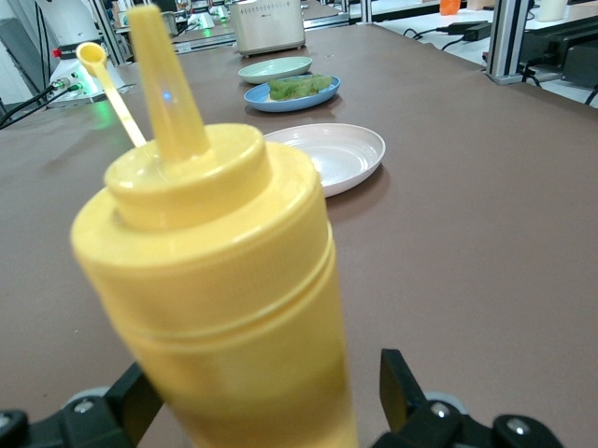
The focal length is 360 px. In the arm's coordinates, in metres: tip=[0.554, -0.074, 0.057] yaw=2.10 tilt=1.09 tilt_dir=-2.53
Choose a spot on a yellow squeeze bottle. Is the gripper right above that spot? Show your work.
Yellow squeeze bottle: pixel (204, 245)
Spot straight below the gripper: (299, 425)
Error right in the image ≈ 0.008 m (measured in the arm's xy plane; from this camera angle, the point appears left of the landing spot)
Error up in the image ≈ -0.049 m (measured in the arm's xy plane; from this camera angle, the point appears above the landing spot)
Image right, in the arm's axes = (cos(yaw), sin(yaw)) = (cos(2.10), sin(2.10)) = (-0.505, 0.863)
Image up, in the arm's axes = (-sin(yaw), cos(yaw)) = (-0.863, -0.505)
Move = error right · image right + error up · image up = 0.008 · (-0.505, 0.863) + (-0.049) · (-0.863, -0.505) = (0.038, 0.032) m
New position = tip + move = (0.554, -0.074) + (0.038, 0.032) = (0.592, -0.042) m
Length of the move = √(0.038² + 0.032²) = 0.050 m
Lined up (within 0.02 m)? 0.050 ≥ 0.02, so no
